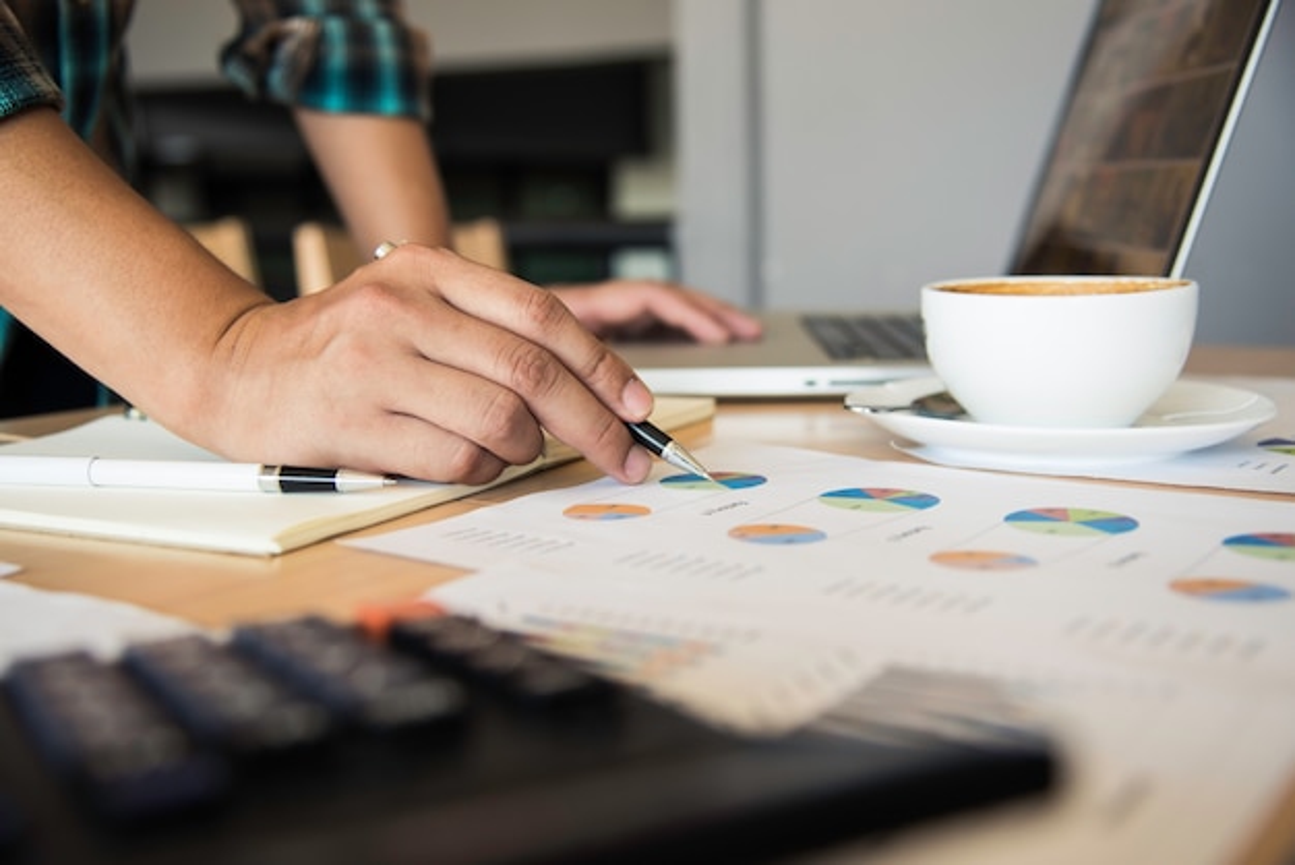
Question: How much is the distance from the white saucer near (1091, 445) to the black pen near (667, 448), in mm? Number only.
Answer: 143

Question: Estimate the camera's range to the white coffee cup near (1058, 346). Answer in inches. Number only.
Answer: 27.6

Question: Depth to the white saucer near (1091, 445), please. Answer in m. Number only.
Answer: 0.692

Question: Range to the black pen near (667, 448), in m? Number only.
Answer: 0.697

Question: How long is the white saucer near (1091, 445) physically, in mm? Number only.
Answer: 145

